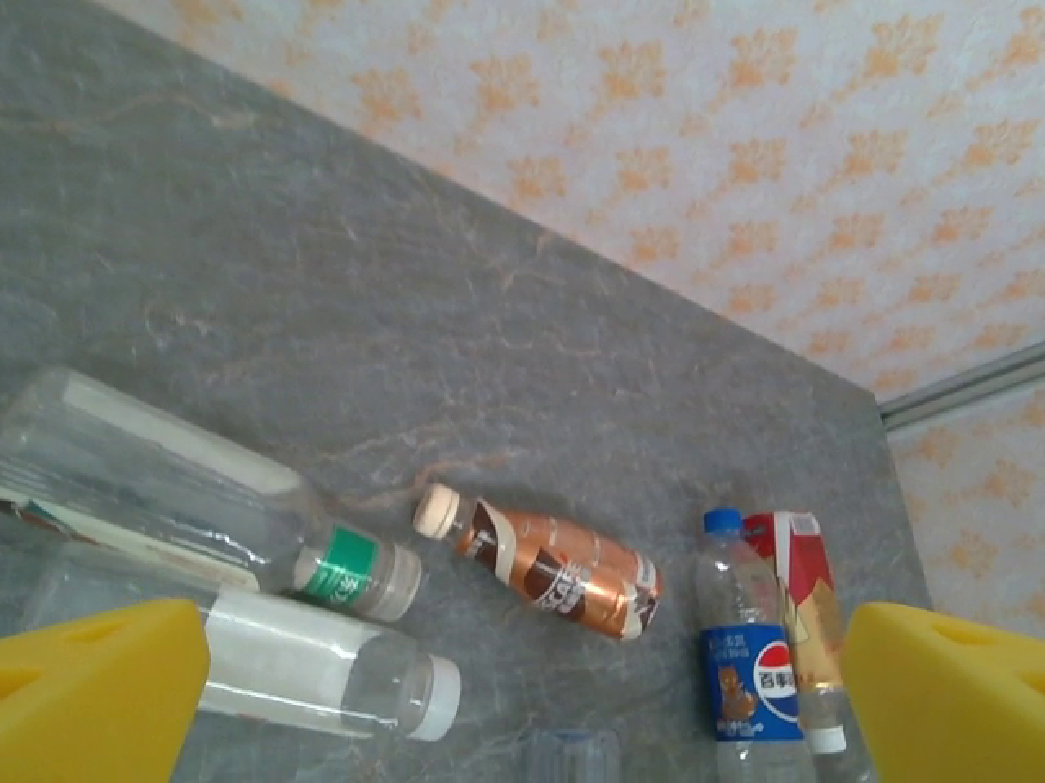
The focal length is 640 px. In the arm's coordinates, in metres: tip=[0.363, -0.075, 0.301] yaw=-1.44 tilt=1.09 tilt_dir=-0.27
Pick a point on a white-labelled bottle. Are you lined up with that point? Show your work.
White-labelled bottle: pixel (106, 468)
Spot straight below the gripper: (168, 713)
Gap right in the picture ≈ -0.056 m
Gap up in the picture ≈ 0.090 m
Picture right, in the arm's axes = (cos(yaw), sin(yaw)) = (cos(-1.44), sin(-1.44)) = (0.130, -0.991)
Picture up, in the arm's axes = (-sin(yaw), cos(yaw)) = (0.991, 0.130)
Move = gap right × picture right + gap up × picture up = -0.056 × (0.130, -0.991) + 0.090 × (0.991, 0.130) = (0.082, 0.067) m
Goal = tip + move = (0.363, -0.075) + (0.082, 0.067) = (0.445, -0.008) m
Distance to move = √(0.082² + 0.067²) = 0.106 m
Lined up (within 0.02 m)? 0.106 ≥ 0.02, so no
